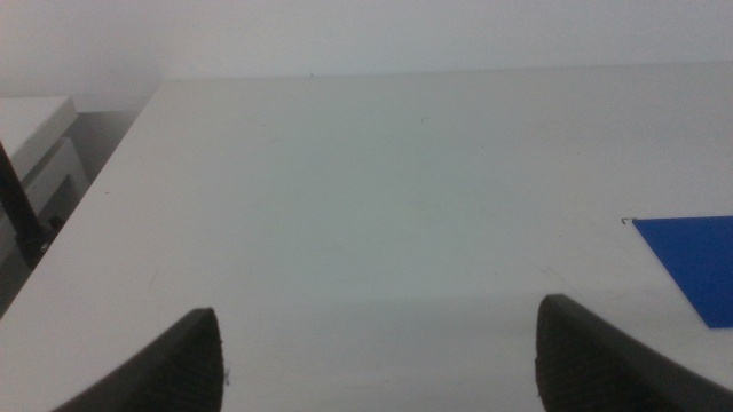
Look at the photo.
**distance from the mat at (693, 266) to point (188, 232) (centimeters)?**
33.1

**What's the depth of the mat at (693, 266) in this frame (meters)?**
0.321

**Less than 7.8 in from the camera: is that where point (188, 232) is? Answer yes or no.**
no

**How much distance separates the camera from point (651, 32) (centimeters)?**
58.7

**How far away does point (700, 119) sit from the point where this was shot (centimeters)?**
48.7

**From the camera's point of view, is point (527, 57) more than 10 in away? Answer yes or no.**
yes

